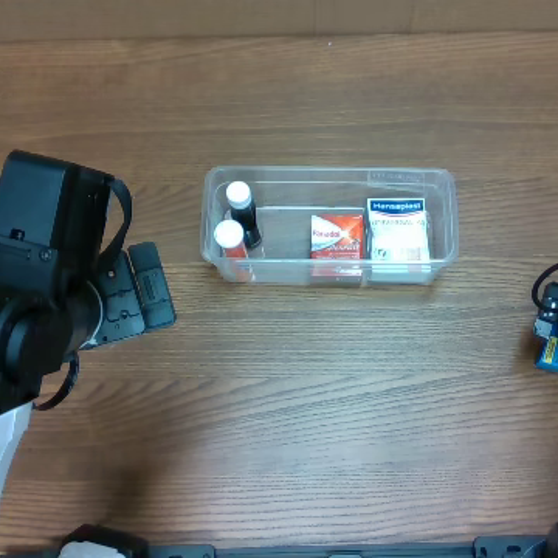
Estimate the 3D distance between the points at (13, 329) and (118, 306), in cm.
17.7
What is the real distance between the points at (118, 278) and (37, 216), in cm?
13.2
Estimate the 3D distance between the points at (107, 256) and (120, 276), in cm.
1.7
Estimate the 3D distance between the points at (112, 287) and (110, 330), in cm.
3.2
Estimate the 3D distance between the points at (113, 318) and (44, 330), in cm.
15.7
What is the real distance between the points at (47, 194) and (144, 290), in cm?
16.1
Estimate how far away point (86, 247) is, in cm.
42.4
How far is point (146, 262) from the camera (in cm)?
54.7
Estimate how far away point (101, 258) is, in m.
0.52
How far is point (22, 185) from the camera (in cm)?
39.3
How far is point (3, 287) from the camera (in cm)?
34.8
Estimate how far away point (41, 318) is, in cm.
35.6
